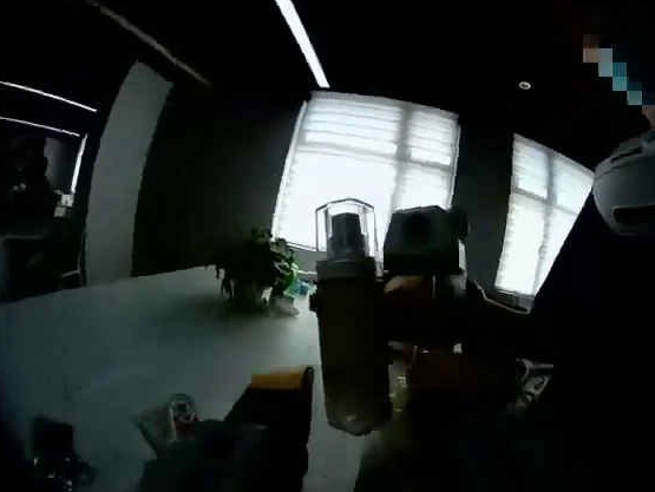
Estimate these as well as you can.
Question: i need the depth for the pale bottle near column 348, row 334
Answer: About 12 centimetres

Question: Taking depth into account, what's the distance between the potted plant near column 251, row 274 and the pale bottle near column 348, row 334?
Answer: About 95 centimetres

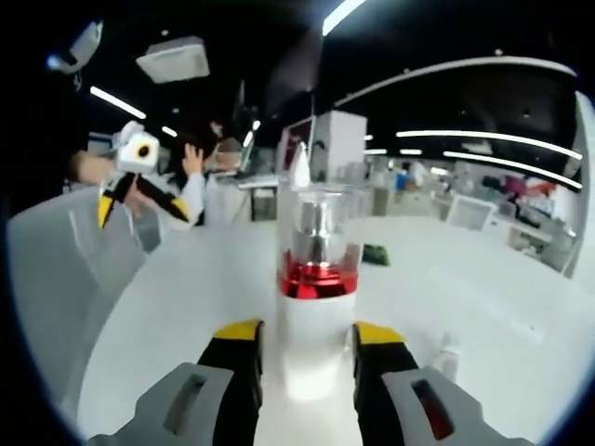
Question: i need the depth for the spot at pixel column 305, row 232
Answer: About 8 centimetres

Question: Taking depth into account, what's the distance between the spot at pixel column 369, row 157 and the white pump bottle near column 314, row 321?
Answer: About 519 centimetres

